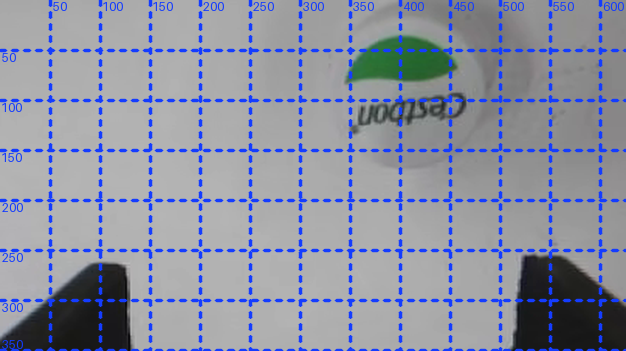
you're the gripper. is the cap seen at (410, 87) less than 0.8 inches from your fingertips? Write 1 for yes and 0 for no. 0
